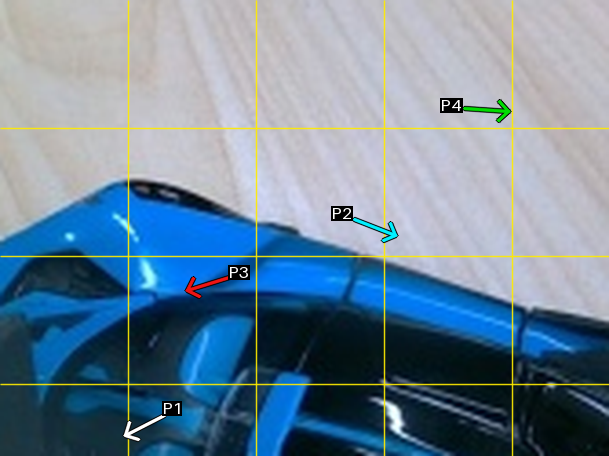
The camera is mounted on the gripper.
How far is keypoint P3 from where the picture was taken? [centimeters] It's about 11.1 cm away.
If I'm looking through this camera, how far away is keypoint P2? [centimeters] It's 14.4 cm away.
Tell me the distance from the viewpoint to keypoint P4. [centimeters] I'd estimate 16.1 cm.
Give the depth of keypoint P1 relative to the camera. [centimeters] It's about 9.8 cm away.
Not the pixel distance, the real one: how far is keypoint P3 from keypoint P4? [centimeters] That's roughly 8.2 cm.
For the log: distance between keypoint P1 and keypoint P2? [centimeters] My estimate is 6.5 cm.
